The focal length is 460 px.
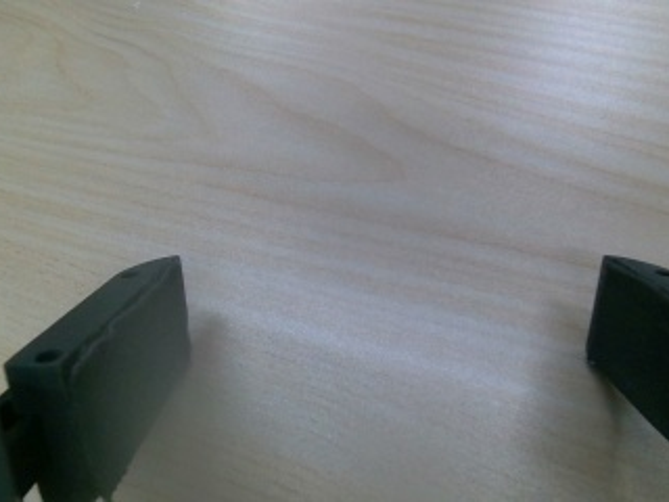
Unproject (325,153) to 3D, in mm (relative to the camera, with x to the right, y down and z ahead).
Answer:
(-2, -27, 125)

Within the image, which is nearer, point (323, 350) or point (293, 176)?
point (323, 350)

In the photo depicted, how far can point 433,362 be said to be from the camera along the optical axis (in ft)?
0.327

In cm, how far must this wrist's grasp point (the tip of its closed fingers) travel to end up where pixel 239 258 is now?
3.6

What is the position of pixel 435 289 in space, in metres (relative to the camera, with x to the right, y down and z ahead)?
(0.024, 0.009, 0.107)

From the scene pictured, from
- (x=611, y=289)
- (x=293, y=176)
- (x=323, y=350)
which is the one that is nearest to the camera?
(x=611, y=289)

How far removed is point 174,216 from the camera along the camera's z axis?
118 millimetres

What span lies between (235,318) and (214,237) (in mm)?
23

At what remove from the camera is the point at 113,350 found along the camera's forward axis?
0.064 m

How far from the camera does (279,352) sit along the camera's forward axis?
0.334 ft

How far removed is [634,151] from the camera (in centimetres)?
12.3

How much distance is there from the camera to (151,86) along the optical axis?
5.45 inches

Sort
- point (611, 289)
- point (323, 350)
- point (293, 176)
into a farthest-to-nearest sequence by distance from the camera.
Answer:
1. point (293, 176)
2. point (323, 350)
3. point (611, 289)

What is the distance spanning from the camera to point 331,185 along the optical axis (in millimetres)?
121

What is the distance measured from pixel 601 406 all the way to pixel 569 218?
0.046m

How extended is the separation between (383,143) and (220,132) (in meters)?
0.046

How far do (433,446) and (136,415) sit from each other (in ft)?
0.187

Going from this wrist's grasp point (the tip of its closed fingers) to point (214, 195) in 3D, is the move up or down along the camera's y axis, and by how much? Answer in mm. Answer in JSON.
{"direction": "up", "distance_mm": 21}

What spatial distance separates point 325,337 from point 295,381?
0.038ft

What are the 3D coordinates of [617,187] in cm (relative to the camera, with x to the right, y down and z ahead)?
(7.5, -1.7, 11.8)

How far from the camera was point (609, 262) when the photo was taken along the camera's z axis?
81 millimetres

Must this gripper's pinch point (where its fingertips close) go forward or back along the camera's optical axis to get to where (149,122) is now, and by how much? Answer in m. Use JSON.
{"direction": "forward", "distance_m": 0.020}

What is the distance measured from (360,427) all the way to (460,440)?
21mm

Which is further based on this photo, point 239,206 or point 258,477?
point 239,206

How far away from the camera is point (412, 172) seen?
0.122 m

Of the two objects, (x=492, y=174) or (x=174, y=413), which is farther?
(x=492, y=174)

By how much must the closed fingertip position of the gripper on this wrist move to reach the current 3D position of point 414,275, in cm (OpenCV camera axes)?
(0.7, -0.1, -0.3)
